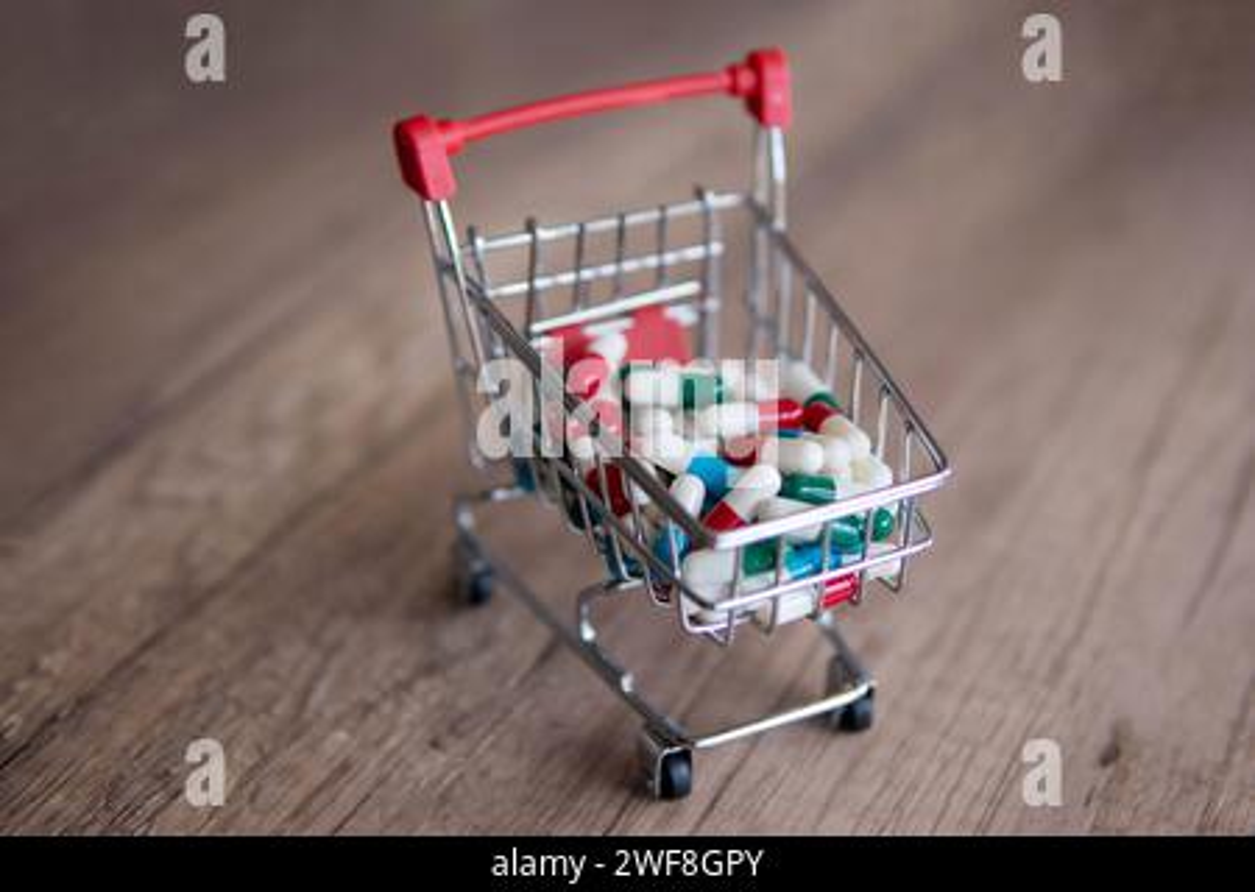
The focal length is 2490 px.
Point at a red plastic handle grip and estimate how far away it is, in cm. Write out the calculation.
Location: (455, 135)
Edges: (397, 154), (787, 73)
Size in pixels = √((787 − 397)² + (154 − 73)²) = 398 px
Real size ≈ 7.4 cm
Distance = focal length × real size / size in pixels = 2490 × 7.4 / 398 = 46.3 cm
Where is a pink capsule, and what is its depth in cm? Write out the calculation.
Location: (748, 416)
Edges: (698, 422), (801, 411)
Size in pixels = √((801 − 698)² + (422 − 411)²) = 104 px
Real size ≈ 1.9 cm
Distance = focal length × real size / size in pixels = 2490 × 1.9 / 104 = 45.5 cm
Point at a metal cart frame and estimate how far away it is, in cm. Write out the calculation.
Location: (695, 291)
Edges: (550, 101), (790, 720)
Size in pixels = √((790 − 550)² + (720 − 101)²) = 664 px
Real size ≈ 13.2 cm
Distance = focal length × real size / size in pixels = 2490 × 13.2 / 664 = 49.5 cm
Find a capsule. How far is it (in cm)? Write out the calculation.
Location: (829, 494)
Edges: (785, 478), (888, 536)
Size in pixels = √((888 − 785)² + (536 − 478)²) = 118 px
Real size ≈ 2.1 cm
Distance = focal length × real size / size in pixels = 2490 × 2.1 / 118 = 44.3 cm
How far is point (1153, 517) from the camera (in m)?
0.54
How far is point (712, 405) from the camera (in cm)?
46.9
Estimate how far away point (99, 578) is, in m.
0.53
